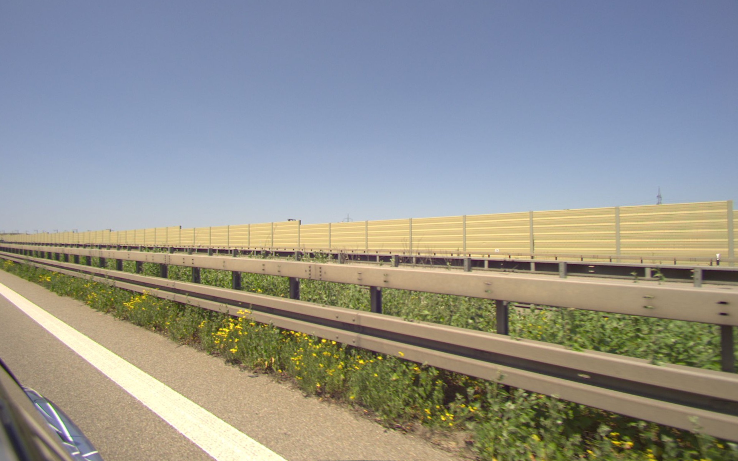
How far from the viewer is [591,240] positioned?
2391cm

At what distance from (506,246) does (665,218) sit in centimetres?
911

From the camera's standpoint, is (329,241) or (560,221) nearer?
(560,221)

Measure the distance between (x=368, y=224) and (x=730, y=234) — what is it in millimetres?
24519

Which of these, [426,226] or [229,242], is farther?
[229,242]

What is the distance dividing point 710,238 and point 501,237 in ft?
36.9

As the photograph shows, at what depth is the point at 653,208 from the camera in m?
21.9

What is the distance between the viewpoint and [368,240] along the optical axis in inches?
1412

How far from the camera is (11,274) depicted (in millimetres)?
15610

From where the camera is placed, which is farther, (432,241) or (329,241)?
(329,241)

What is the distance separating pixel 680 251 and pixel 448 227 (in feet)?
46.9

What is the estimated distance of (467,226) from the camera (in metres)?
29.4

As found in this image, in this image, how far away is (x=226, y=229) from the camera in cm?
5263

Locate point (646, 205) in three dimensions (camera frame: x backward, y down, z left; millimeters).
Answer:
(-22155, -1352, -16342)

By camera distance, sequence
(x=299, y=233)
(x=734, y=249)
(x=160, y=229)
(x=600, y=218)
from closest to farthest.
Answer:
1. (x=734, y=249)
2. (x=600, y=218)
3. (x=299, y=233)
4. (x=160, y=229)

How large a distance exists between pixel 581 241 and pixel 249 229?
37669 millimetres

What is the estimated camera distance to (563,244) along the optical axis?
2494 cm

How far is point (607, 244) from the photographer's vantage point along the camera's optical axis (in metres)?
23.4

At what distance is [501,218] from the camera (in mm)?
27690

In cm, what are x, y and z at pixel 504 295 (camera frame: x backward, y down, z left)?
(-283, 47, -104)

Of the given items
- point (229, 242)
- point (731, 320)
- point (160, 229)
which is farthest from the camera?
point (160, 229)

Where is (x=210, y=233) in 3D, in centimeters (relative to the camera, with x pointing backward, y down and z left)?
(-5559, 61, 2211)

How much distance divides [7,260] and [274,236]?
1096 inches
